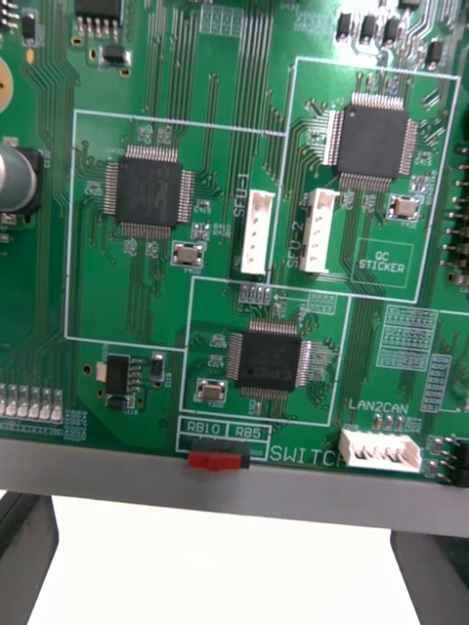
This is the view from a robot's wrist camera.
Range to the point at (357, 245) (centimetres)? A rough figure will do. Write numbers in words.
six centimetres
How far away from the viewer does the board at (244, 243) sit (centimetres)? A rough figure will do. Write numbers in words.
six centimetres
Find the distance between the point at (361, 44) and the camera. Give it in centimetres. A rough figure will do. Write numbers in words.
six centimetres
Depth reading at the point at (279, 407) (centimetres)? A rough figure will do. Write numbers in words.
seven centimetres
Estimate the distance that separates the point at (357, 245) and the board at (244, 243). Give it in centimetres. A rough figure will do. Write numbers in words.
two centimetres
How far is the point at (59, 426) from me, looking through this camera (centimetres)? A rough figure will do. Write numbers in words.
seven centimetres
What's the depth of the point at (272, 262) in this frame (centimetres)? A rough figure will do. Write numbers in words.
six centimetres
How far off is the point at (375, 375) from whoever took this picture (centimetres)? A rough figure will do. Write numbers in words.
seven centimetres
